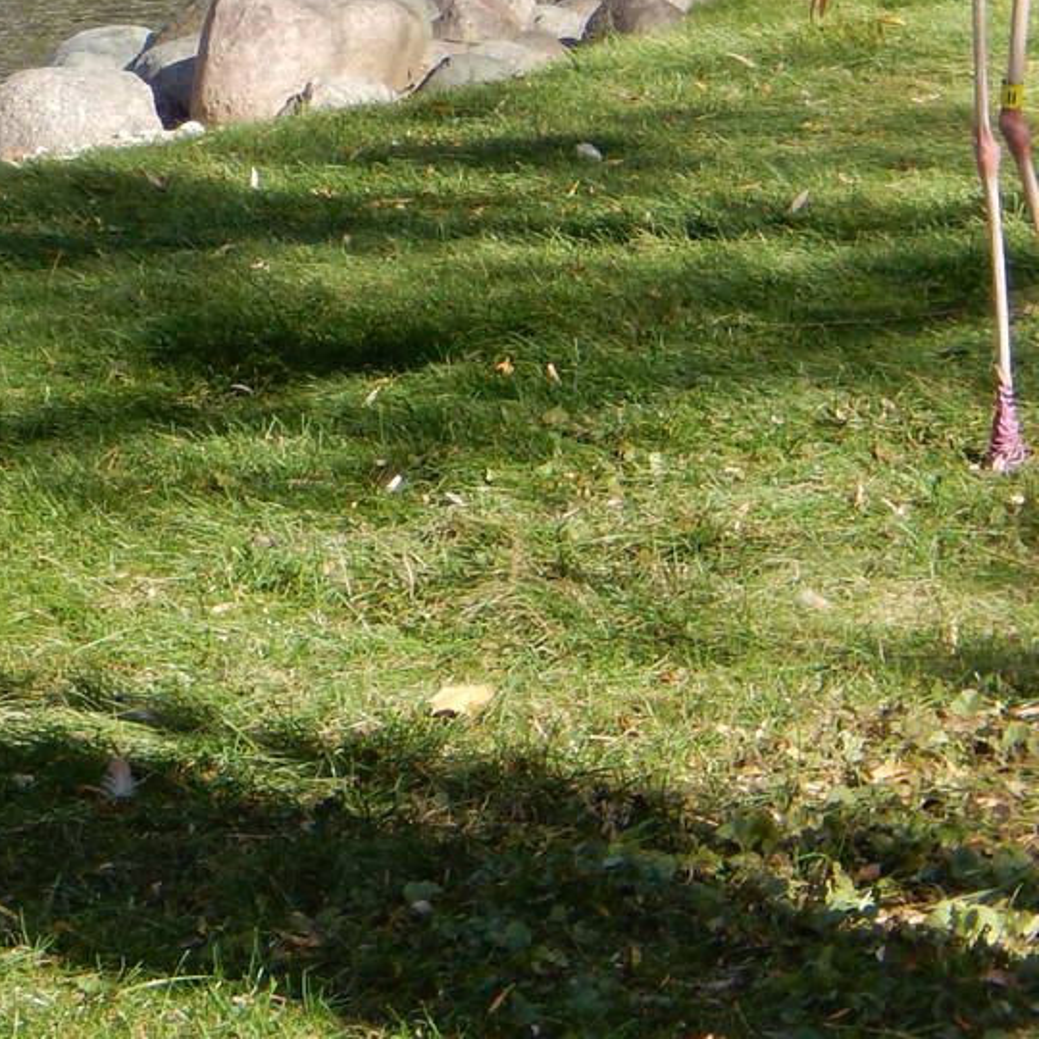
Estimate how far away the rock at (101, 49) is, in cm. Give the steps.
Edge pixels: (48, 60), (154, 32)
True size ~ 20.2 cm
Size in pixels = sqrt((154 - 48)**2 + (60 - 32)**2) = 110 px
Focal length ~ 9350 px
Distance = focal length * true size / size in pixels = 9350 * 20.2 / 110 = 1717.0 cm
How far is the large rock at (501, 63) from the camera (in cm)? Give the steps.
Edge pixels: (416, 87), (568, 60)
True size ~ 25.3 cm
Size in pixels = sqrt((568 - 416)**2 + (87 - 60)**2) = 154 px
Distance = focal length * true size / size in pixels = 9350 * 25.3 / 154 = 1536.1 cm
